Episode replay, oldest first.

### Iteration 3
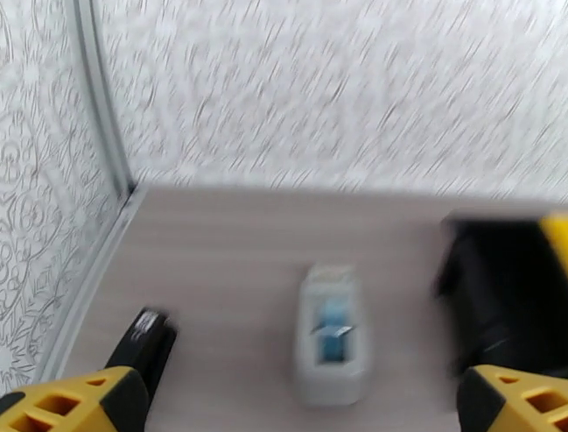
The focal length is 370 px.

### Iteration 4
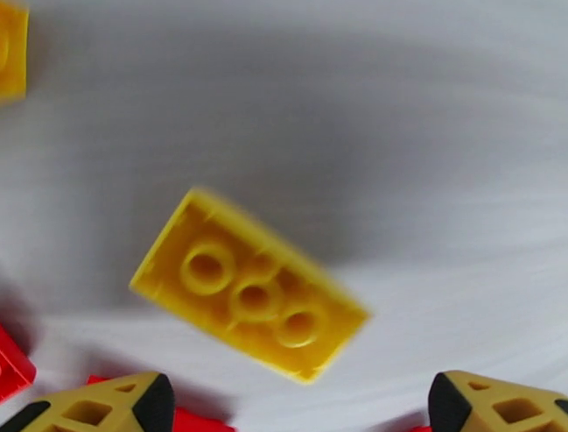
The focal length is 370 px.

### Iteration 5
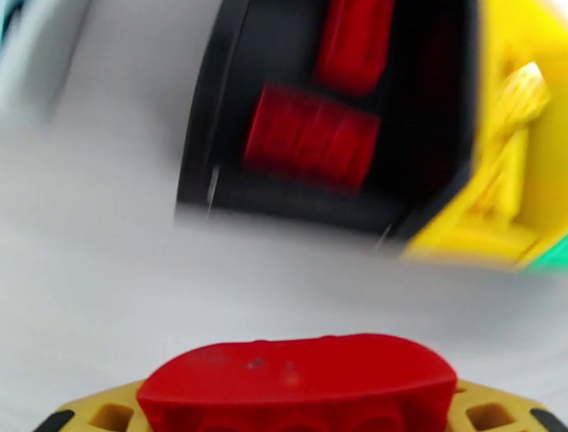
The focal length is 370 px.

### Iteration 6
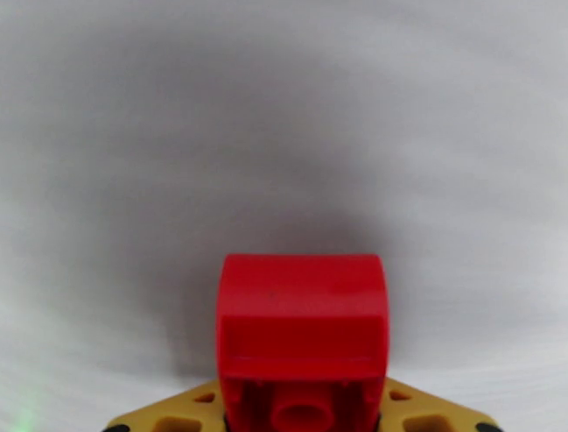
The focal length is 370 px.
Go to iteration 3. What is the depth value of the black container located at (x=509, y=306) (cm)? 32.6cm
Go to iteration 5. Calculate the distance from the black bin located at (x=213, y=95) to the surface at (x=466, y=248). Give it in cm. 16.0cm
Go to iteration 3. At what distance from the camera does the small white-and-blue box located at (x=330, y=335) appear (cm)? 26.0cm
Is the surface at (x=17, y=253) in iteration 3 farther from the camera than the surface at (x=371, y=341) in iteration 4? yes
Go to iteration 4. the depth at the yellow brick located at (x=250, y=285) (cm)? 9.5cm
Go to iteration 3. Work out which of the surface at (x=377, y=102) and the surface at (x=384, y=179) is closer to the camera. the surface at (x=377, y=102)
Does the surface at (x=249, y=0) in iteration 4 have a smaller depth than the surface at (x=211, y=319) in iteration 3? yes
